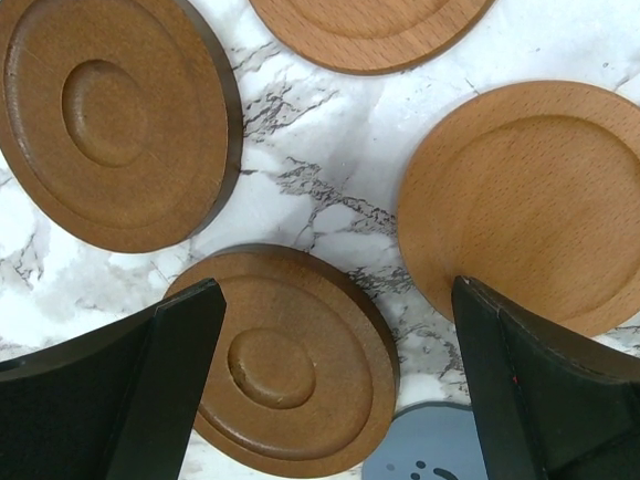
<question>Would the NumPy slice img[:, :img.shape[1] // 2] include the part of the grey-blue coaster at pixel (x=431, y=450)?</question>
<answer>no</answer>
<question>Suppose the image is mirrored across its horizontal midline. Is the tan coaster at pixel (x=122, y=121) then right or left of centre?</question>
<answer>left</answer>
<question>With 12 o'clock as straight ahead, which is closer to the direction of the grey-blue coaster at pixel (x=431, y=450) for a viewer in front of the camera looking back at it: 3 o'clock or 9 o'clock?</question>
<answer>9 o'clock</answer>
